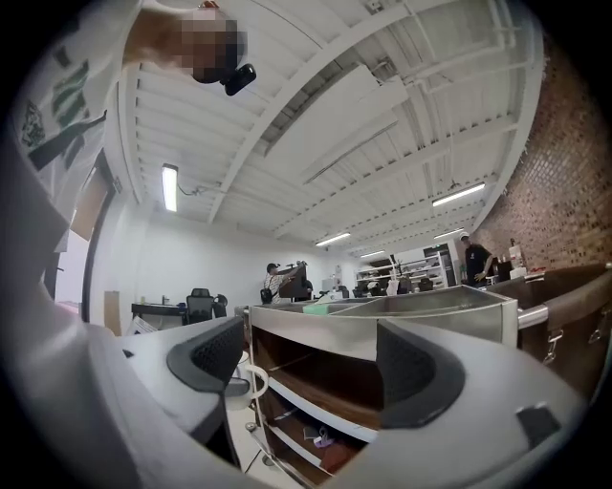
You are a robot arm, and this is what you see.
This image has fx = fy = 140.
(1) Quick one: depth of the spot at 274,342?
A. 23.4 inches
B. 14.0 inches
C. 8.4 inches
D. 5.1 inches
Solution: A. 23.4 inches
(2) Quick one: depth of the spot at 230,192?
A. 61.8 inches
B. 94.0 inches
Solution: B. 94.0 inches
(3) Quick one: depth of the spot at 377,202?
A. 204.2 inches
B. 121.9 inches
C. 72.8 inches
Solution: B. 121.9 inches
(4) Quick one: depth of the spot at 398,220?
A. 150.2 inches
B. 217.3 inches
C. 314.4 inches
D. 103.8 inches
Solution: A. 150.2 inches
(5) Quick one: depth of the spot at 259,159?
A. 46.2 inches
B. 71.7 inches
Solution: B. 71.7 inches
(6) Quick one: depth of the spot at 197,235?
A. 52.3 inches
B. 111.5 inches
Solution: B. 111.5 inches
